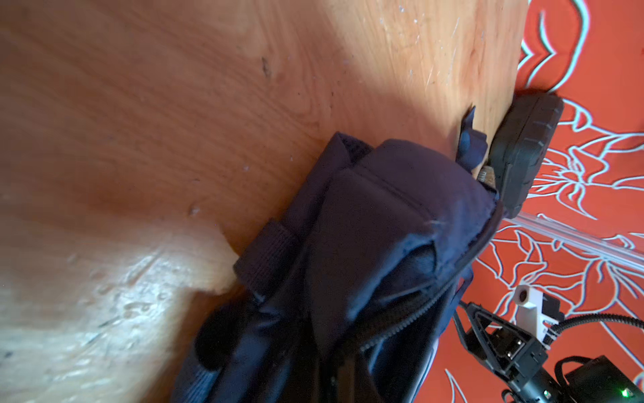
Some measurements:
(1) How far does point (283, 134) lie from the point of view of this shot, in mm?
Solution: Around 103 mm.
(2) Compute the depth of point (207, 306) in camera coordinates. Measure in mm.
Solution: About 105 mm.
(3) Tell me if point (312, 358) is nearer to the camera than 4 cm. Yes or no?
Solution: no
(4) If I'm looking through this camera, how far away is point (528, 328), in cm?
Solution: Looks like 34.2 cm.
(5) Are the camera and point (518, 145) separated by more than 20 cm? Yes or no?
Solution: yes
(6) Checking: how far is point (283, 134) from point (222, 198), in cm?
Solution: The distance is about 3.7 cm.
